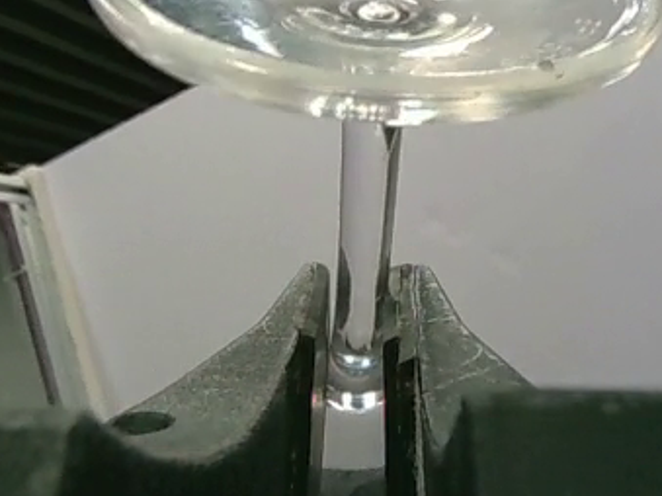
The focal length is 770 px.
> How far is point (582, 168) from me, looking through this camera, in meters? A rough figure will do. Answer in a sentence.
Measured from the camera, point (582, 168) is 0.59m away.
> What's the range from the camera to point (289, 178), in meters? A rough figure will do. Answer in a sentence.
Point (289, 178) has a depth from the camera of 0.70m.
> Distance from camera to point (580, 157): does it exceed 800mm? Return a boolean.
false
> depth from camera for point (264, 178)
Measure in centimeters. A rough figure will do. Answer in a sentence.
From the viewpoint of this photo, point (264, 178) is 71cm away.
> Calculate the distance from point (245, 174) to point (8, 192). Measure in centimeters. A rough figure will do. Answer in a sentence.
Taking depth into account, point (245, 174) and point (8, 192) are 24cm apart.
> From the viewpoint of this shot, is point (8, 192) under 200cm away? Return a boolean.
true
